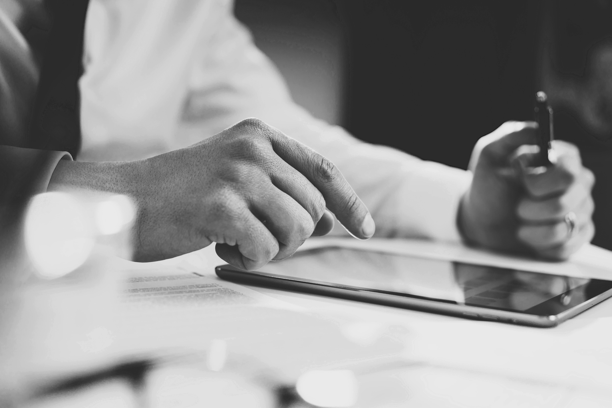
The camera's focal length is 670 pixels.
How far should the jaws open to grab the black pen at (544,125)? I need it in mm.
10

